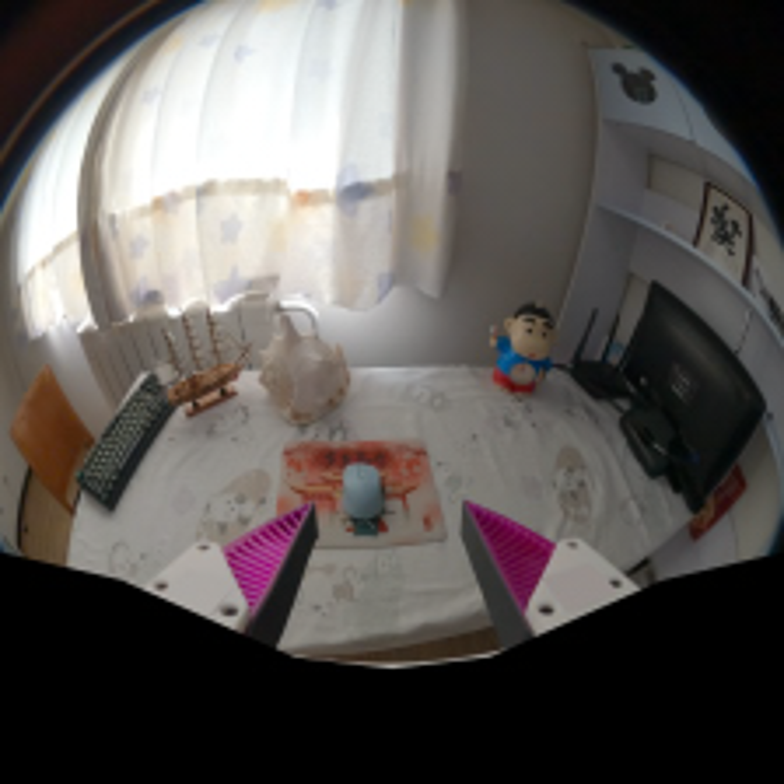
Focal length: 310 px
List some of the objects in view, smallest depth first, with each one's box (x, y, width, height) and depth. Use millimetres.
1. light blue computer mouse: [343, 462, 42, 60]; 432 mm
2. red mouse pad: [276, 441, 172, 109]; 495 mm
3. wooden model ship: [164, 312, 88, 104]; 538 mm
4. large white seashell: [259, 315, 91, 109]; 544 mm
5. cartoon boy figurine: [490, 304, 66, 88]; 628 mm

